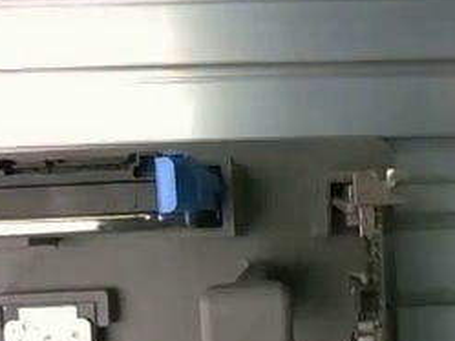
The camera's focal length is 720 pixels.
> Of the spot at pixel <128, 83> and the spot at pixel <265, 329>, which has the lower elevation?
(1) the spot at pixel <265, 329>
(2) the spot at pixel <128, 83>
(2)
